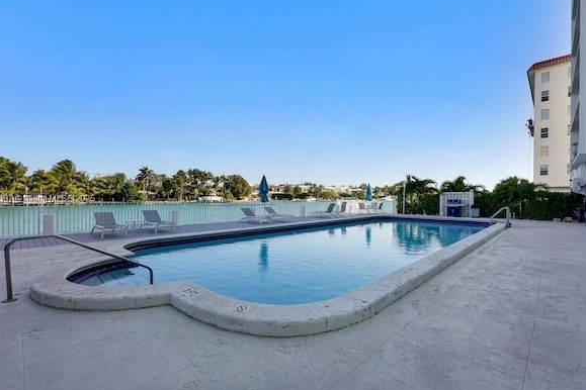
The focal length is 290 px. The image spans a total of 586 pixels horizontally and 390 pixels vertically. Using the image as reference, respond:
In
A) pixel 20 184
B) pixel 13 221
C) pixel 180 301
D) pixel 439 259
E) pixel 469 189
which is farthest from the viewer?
pixel 20 184

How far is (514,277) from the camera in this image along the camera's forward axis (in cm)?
474

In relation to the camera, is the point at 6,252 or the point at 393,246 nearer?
the point at 6,252

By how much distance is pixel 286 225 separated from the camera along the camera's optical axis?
1225cm

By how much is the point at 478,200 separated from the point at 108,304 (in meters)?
19.4

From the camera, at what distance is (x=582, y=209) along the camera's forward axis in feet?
48.4

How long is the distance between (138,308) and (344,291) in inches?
131

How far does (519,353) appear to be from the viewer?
237 centimetres

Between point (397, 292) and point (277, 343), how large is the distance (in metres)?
1.82

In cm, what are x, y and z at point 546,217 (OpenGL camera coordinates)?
(1327, -120, -1540)

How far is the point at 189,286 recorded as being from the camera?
365cm

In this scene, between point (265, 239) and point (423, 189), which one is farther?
point (423, 189)

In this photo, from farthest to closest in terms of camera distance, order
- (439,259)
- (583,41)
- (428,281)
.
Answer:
(583,41) → (439,259) → (428,281)

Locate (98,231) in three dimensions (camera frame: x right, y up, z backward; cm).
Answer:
(-636, -121, -948)

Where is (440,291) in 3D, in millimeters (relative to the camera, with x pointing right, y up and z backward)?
(2032, -1331, -4008)

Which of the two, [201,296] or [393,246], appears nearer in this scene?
[201,296]

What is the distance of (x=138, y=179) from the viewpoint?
59980mm

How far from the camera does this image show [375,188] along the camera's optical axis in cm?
6713

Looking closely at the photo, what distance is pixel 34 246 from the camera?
278 inches

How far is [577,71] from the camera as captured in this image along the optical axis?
17101 millimetres

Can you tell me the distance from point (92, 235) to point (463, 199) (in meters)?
18.6

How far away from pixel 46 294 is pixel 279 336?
2.86 meters

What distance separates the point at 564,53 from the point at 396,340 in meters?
38.4
